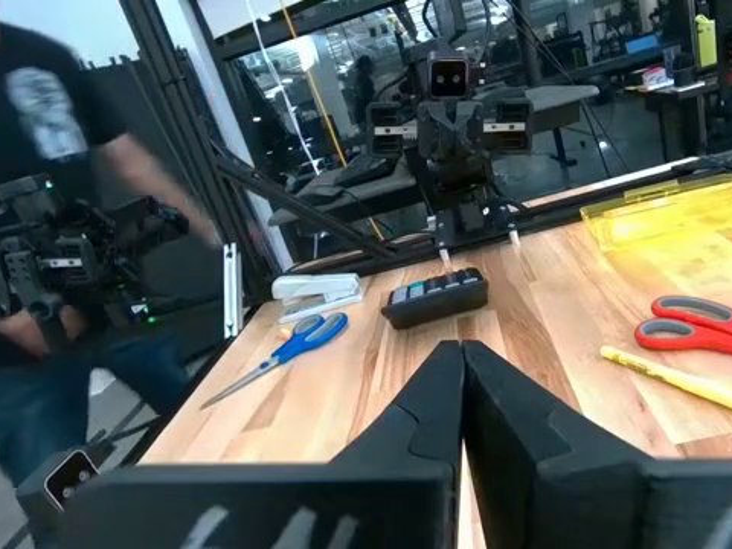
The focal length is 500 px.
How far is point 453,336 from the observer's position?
50.8cm

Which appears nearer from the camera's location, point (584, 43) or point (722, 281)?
point (722, 281)

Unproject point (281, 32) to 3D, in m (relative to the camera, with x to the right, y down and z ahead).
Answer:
(-0.592, -1.722, 3.588)

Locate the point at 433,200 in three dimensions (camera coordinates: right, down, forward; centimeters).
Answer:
(10.9, -11.7, 77.4)

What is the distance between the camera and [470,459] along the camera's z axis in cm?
9.1

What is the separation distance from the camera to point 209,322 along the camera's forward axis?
0.835 m

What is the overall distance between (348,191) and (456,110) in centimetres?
60.9

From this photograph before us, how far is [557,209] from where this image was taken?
0.746 metres

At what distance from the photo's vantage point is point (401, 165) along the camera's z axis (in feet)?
3.973

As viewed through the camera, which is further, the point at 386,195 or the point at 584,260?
the point at 386,195

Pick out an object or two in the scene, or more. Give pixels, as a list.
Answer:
- dark T-shirt (35, 168)

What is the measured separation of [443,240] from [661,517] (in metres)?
0.717

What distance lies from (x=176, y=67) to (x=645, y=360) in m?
0.681

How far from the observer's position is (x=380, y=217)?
3.717 feet

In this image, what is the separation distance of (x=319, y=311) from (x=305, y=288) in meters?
0.037

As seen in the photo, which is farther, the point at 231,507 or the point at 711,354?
the point at 711,354

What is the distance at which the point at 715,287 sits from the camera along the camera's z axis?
0.427m

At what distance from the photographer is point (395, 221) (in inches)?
44.64
